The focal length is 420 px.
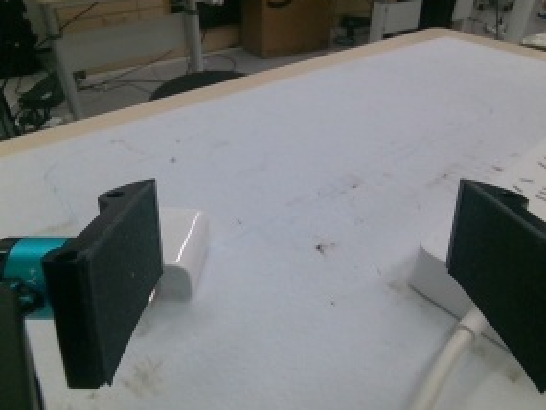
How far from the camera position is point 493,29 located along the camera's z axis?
2.654 m

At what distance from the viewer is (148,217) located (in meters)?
0.098

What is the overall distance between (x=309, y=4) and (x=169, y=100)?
8.103 ft

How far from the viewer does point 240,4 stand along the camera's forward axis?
2646 mm

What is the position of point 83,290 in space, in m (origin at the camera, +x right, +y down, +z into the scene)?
(-0.032, 0.014, 0.070)

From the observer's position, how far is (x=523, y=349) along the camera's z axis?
81 millimetres

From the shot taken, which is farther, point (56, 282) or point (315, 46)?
point (315, 46)

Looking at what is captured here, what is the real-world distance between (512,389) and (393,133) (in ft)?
0.820

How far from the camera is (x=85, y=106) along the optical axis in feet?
6.854

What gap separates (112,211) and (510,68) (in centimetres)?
59.1

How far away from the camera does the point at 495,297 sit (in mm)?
90

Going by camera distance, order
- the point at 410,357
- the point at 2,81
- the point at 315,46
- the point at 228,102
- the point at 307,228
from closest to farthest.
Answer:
the point at 410,357, the point at 307,228, the point at 228,102, the point at 2,81, the point at 315,46

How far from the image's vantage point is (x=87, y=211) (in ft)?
0.966

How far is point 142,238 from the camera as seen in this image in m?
0.094

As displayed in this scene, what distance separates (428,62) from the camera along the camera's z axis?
0.549 metres

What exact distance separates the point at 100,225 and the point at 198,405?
134 millimetres

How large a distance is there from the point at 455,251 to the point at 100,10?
7.713 ft

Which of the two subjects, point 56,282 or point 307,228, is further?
point 307,228

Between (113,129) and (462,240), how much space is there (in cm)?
36.4

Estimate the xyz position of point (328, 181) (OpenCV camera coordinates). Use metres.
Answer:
(0.043, -0.019, 0.325)

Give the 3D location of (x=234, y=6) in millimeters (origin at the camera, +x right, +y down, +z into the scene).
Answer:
(-248, -1278, 2655)

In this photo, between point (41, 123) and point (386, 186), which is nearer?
point (386, 186)

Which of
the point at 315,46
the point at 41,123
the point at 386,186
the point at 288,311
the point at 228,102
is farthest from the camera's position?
the point at 315,46
